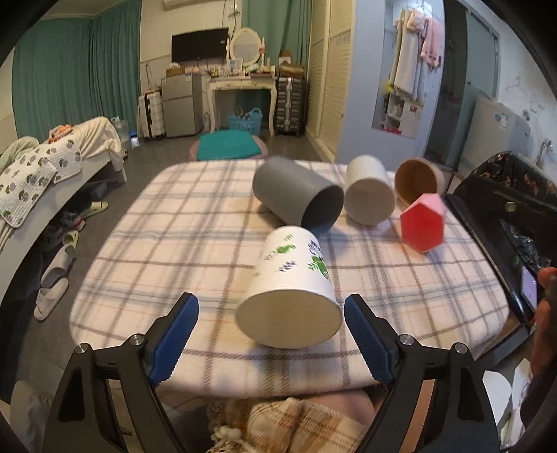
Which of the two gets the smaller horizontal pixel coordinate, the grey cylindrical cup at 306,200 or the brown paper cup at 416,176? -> the grey cylindrical cup
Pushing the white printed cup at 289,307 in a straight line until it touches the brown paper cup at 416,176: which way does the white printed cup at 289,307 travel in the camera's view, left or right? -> right
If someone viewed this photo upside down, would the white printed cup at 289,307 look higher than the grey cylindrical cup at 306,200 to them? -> yes
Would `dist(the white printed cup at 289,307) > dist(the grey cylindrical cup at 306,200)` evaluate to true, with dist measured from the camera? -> no
